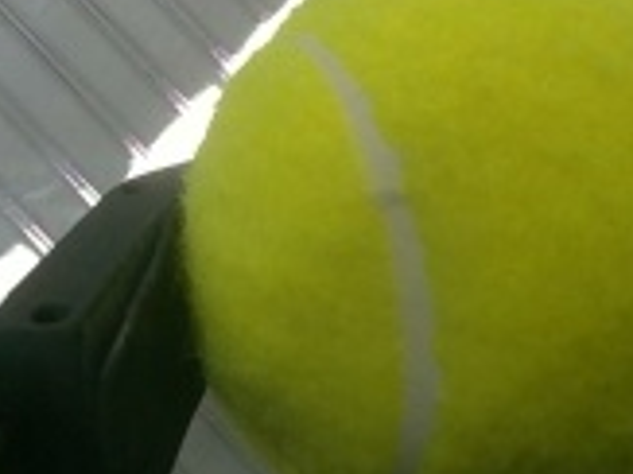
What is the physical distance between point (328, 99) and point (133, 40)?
82mm

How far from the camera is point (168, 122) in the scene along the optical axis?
14.2 cm

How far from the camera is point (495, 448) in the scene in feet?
0.227

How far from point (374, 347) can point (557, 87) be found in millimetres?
26

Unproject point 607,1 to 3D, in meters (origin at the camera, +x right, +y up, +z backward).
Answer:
(0.025, 0.020, -0.069)

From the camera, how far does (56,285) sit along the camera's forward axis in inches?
2.98

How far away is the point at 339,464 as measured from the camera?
2.97 inches

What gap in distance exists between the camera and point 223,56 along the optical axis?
0.467 feet

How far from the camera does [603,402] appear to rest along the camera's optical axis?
0.067 m

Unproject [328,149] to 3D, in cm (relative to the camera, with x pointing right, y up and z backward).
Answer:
(0.1, 0.7, -6.9)

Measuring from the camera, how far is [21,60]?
0.141 metres

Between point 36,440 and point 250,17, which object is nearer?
point 36,440

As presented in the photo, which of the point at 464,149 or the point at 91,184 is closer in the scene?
the point at 464,149

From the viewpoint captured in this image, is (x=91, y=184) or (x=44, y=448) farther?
(x=91, y=184)

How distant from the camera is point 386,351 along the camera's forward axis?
70 millimetres

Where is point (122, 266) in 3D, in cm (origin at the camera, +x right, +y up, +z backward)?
(-1.7, -0.2, -7.8)

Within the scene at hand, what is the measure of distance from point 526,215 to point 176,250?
0.037m

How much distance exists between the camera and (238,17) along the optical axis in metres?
0.143

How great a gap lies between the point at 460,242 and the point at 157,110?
0.087 meters

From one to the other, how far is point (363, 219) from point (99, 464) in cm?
2.9
